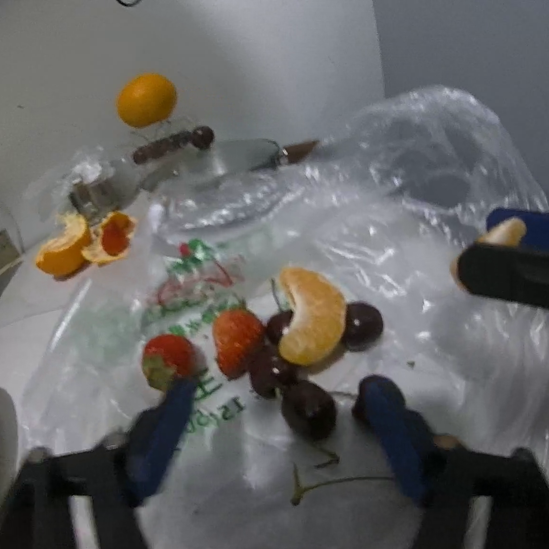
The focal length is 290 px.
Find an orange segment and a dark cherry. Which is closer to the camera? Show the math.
Orange segment: at (319, 305), depth ≈ 15.3 cm
Dark cherry: at (308, 408), depth ≈ 12.4 cm
Depths: 12.4 < 15.3
Closer: dark cherry
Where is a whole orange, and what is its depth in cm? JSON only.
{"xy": [146, 100], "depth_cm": 30.7}
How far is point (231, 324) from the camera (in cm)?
16.3
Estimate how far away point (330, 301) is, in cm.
15.5
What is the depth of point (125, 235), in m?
0.308
